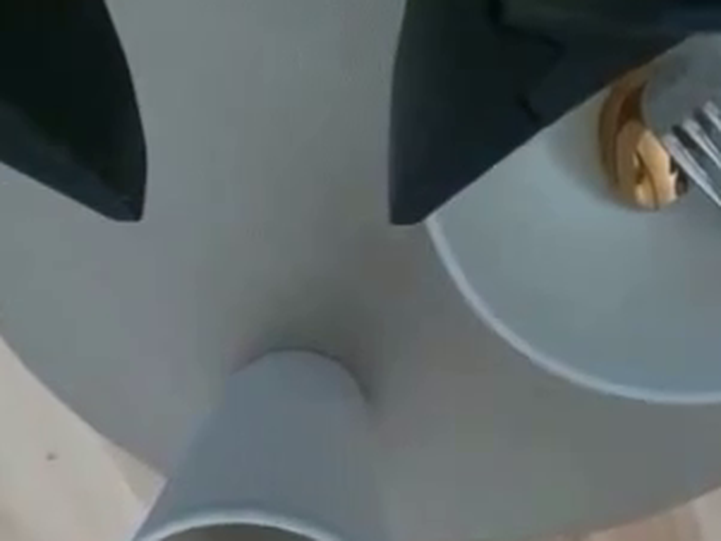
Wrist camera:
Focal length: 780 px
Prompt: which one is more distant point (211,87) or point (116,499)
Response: point (116,499)

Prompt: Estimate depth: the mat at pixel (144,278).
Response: 27.7 centimetres

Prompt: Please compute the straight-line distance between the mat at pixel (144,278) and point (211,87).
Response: 7.3 centimetres

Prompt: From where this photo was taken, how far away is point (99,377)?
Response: 29.5 centimetres

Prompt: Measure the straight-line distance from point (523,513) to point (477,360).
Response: 7.5 centimetres

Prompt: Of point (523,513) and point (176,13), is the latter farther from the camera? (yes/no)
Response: no

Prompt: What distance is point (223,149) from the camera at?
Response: 25.8 centimetres

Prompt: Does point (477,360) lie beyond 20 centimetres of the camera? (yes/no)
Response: yes

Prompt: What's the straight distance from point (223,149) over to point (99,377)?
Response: 10.5 centimetres

